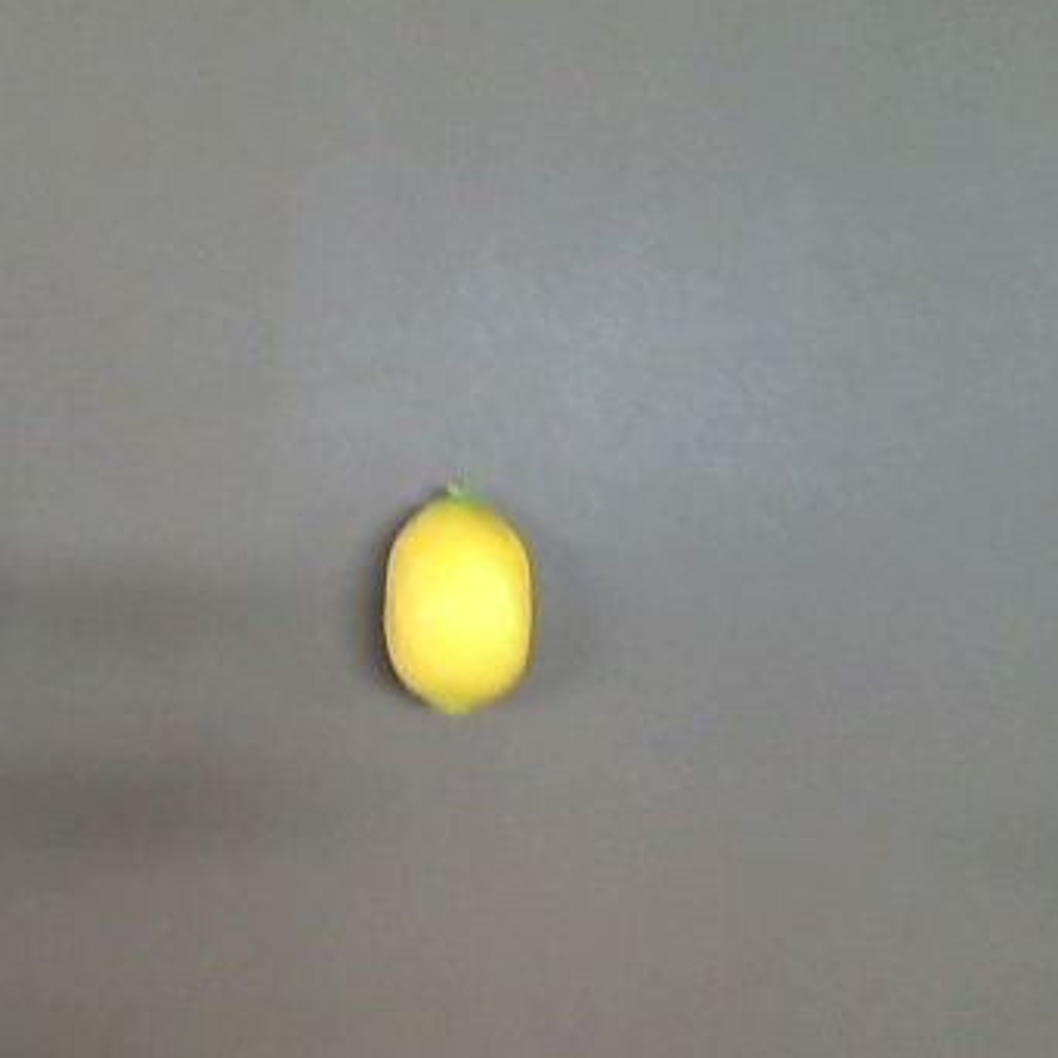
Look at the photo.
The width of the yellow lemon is 5.7 centimeters.
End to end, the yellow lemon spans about 9.3 centimeters.
